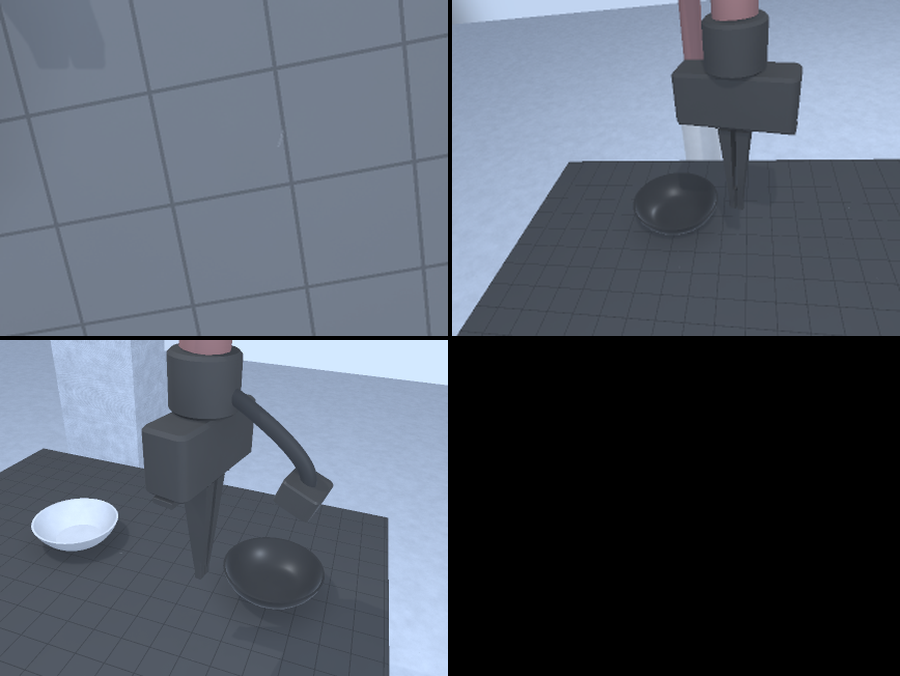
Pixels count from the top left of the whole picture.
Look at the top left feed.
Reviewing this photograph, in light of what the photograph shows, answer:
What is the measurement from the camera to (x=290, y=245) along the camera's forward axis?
23.9 cm

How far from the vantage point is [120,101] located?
21.5cm

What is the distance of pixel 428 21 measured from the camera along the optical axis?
216 mm

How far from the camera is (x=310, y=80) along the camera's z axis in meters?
0.219

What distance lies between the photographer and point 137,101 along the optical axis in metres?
0.216
